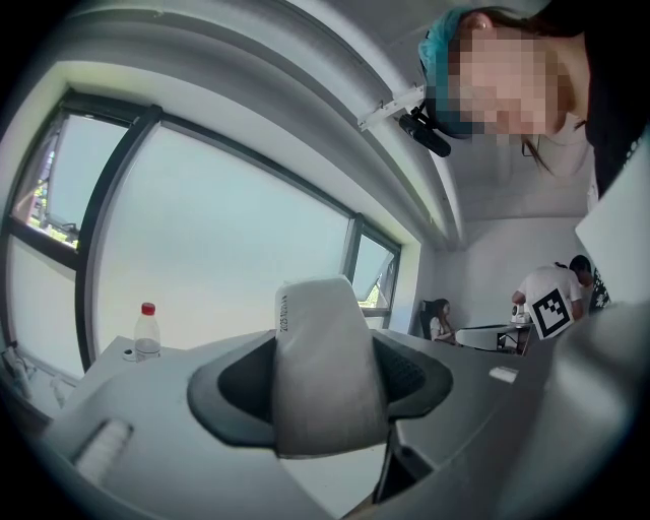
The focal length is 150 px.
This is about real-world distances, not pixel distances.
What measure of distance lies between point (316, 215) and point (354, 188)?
14.16 inches

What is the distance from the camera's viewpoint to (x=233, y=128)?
1.953 ft

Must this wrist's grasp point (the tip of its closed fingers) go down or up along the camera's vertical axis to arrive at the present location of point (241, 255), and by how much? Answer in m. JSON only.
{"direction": "up", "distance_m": 0.068}

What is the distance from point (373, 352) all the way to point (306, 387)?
0.047m

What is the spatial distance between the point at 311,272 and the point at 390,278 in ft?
3.926

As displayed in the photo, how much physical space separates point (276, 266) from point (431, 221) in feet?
5.609

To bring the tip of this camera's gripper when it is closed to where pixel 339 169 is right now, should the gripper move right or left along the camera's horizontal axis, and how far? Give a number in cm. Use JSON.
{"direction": "right", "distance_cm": 8.1}

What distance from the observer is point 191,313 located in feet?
2.124

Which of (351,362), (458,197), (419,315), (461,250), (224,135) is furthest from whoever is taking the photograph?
(461,250)

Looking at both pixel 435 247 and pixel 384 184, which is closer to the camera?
pixel 384 184

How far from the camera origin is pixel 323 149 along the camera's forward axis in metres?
0.752

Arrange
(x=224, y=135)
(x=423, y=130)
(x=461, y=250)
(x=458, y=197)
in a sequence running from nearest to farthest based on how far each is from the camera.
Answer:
(x=423, y=130) < (x=224, y=135) < (x=458, y=197) < (x=461, y=250)

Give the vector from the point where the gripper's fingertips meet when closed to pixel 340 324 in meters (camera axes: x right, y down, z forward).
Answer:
(0.003, -0.009, -0.012)

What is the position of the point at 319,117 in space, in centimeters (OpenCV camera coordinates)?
(-3.1, -82.7, 71.2)

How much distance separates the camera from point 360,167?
3.133ft

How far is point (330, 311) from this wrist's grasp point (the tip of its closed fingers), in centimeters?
1.9

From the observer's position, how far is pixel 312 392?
0.071 meters

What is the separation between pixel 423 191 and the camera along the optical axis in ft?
3.550

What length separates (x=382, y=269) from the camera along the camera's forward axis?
195.6 centimetres

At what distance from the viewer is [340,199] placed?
1.186m

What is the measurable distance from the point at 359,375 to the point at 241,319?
960 millimetres

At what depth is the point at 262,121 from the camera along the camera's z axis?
1.826 ft

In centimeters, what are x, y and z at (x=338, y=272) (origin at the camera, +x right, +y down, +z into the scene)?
(12.2, 12.9, 133.1)

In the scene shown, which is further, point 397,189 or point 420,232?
point 420,232

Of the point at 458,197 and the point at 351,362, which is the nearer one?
the point at 351,362

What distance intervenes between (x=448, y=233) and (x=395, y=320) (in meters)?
1.301

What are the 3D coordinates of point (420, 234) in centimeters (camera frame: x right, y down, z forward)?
(120.8, -30.1, 173.2)
